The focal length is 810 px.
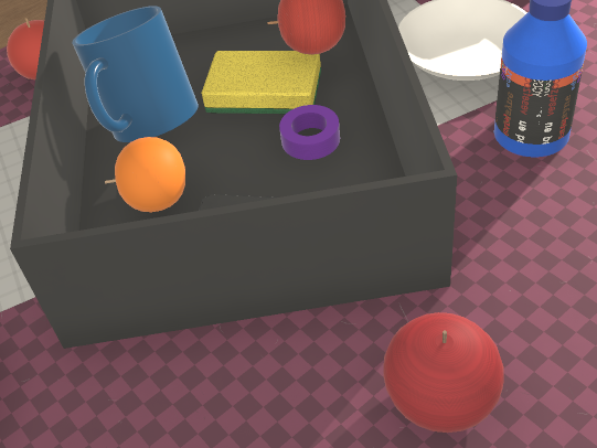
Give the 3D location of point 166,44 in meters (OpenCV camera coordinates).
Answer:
(-0.113, -0.153, 0.680)

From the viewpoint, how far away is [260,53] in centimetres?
80.0

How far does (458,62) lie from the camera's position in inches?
31.45

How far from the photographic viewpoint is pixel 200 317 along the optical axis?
61.4cm

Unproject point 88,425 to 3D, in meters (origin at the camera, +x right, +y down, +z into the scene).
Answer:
(-0.149, 0.143, 0.575)

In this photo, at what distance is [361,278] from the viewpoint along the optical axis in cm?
60.5

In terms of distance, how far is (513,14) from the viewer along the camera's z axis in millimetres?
812

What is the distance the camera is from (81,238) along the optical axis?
53.3 cm

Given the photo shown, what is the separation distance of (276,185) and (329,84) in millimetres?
144

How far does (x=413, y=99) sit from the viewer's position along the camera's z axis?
1.995 feet

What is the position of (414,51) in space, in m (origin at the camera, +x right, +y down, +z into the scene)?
(0.115, -0.171, 0.806)

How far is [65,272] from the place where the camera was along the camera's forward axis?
1.822ft

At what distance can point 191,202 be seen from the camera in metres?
0.71
